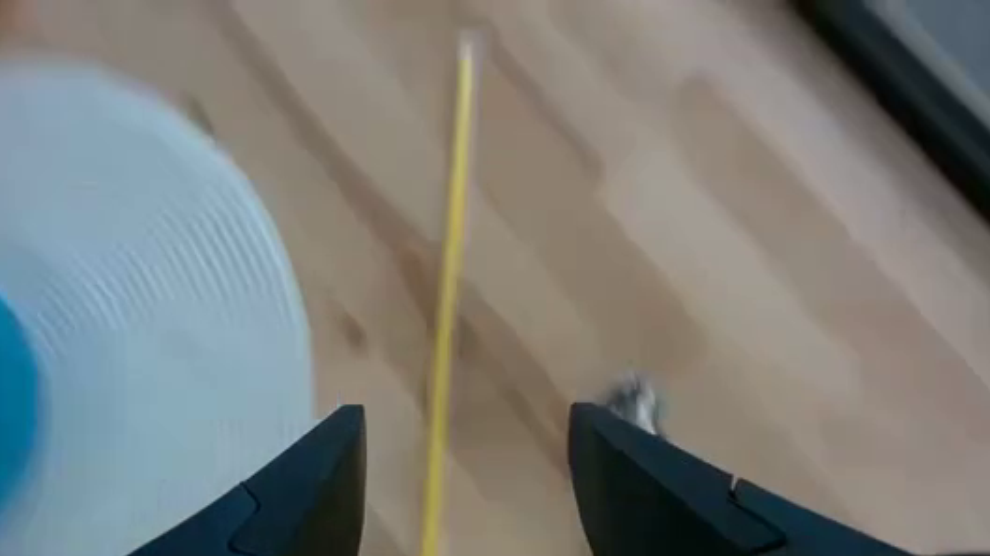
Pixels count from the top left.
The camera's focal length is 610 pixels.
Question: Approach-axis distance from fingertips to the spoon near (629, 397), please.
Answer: 15.9 cm

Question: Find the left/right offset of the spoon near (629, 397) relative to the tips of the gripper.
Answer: 8.5 cm to the right

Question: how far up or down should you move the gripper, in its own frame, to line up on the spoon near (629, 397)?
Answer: 7.2 cm down

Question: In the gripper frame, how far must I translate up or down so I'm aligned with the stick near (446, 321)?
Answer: 4.4 cm down

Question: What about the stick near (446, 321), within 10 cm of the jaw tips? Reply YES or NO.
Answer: NO

